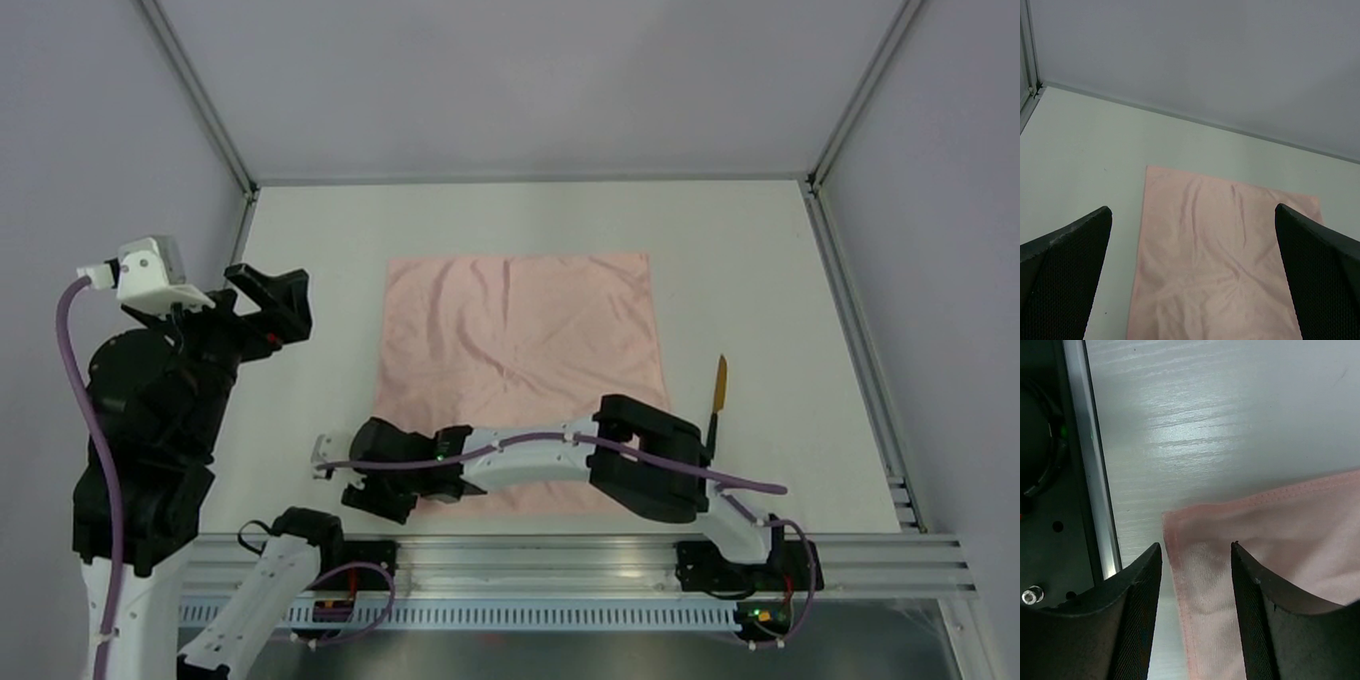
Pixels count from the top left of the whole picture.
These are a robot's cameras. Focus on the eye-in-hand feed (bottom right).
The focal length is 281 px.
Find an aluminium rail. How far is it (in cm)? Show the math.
Location: (1093, 479)
Opposite edges: (1081, 458), (1103, 454)
Span in the image = √((1103 − 1081)² + (458 − 454)²) = 22 px
Real span ≈ 1.2 cm
Distance from the camera = focal length × real span ÷ span in the image = 281 × 1.2 ÷ 22 = 15.3 cm
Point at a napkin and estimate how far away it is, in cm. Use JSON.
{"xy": [1313, 529], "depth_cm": 15.6}
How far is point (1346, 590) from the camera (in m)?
0.159
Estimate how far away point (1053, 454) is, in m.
0.138
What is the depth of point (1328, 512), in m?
0.154
